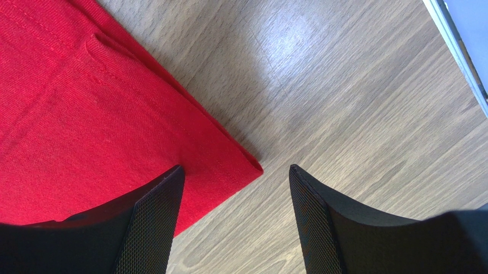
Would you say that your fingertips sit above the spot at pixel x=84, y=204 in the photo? Yes.
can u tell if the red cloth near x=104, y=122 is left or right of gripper For alignment with the red cloth near x=104, y=122, the direction of travel is left.
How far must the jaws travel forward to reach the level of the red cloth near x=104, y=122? Depth-wise, along the approach, the red cloth near x=104, y=122 lies in front of the fingers by 14 millimetres.
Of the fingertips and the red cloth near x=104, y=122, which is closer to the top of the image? The red cloth near x=104, y=122 is nearer the top of the image than the fingertips.
